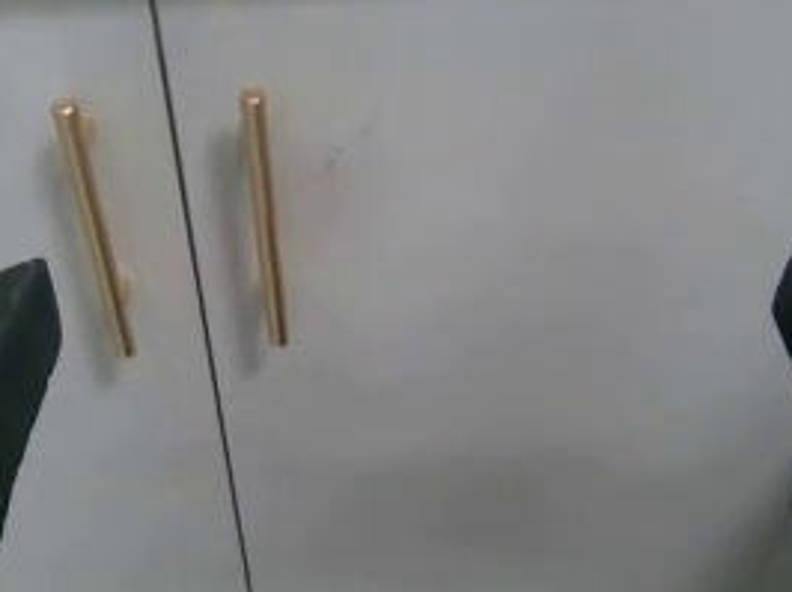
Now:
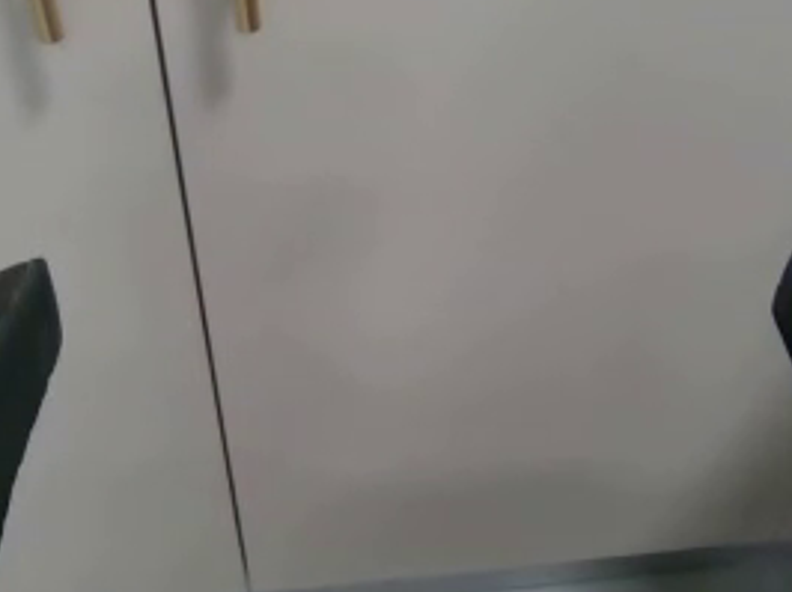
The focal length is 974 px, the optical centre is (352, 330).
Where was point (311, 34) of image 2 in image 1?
[327, 329]
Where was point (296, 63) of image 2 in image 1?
[315, 348]
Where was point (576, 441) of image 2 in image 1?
[549, 590]
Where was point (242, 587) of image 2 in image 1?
out of view
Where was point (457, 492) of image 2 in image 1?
out of view
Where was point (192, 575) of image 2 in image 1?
out of view
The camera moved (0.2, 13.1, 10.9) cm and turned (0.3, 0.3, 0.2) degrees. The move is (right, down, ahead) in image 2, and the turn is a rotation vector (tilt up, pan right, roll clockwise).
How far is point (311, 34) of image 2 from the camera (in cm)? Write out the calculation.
Same point in image 1: (327, 329)
Lens distortion: small
Corrected for the turn = (327, 329) rotated by (-0.3, -0.3, -0.2) degrees = (322, 334)
Disparity in y = 334 - 34 = 300 px
Pixels from centre = 334 - 330 = 4 px
Depth = (focal length * move down - pixels from centre * move ahead) / disparity = (974 * 13.1 - 4 * 10.9) / 300 = (12759.4 - 43.6) / 300 = 12715.8 / 300 = 42.4 cm
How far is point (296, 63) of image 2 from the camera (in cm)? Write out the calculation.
Same point in image 1: (315, 348)
Lens distortion: small
Corrected for the turn = (315, 348) rotated by (-0.3, -0.3, -0.2) degrees = (310, 353)
Disparity in y = 353 - 63 = 290 px
Pixels from centre = 353 - 330 = 23 px
Depth = (focal length * move down - pixels from centre * move ahead) / disparity = (974 * 13.1 - 23 * 10.9) / 290 = (12759.4 - 250.7) / 290 = 12508.7 / 290 = 43.1 cm
